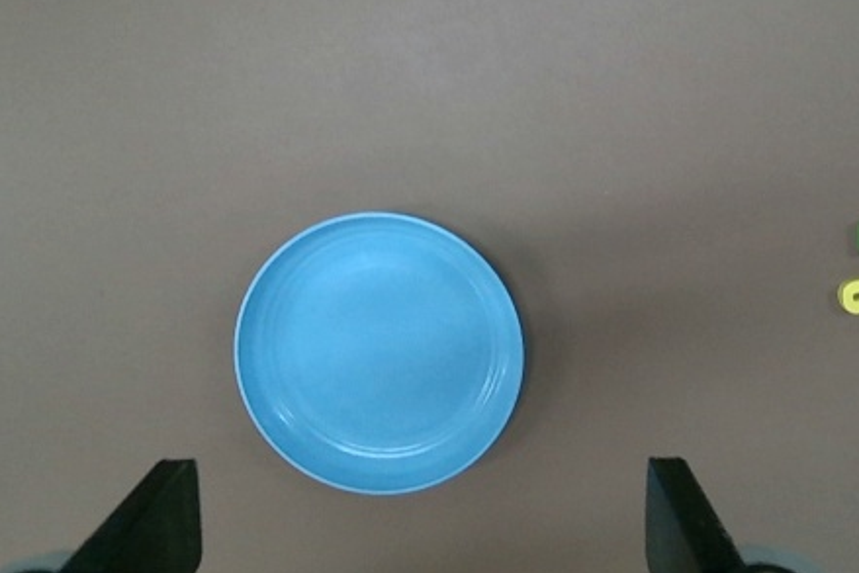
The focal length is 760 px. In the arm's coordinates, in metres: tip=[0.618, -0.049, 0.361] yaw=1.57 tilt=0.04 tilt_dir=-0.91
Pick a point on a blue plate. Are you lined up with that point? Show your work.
Blue plate: at (380, 351)
Where the gripper would land: (477, 214)
Error right in the image ≈ -0.071 m
Error up in the image ≈ -0.095 m
Image right, in the arm's axes = (cos(yaw), sin(yaw)) = (cos(1.57), sin(1.57)) = (0.001, 1.000)
Image up, in the arm's axes = (-sin(yaw), cos(yaw)) = (-1.000, 0.001)
Move = error right × image right + error up × image up = -0.071 × (0.001, 1.000) + (-0.095) × (-1.000, 0.001) = (0.095, -0.071) m
New position = tip + move = (0.618, -0.049) + (0.095, -0.071) = (0.713, -0.120) m
Length of the move = √(0.095² + (-0.071)²) = 0.119 m
Lined up (within 0.02 m)? 0.119 ≥ 0.02, so no
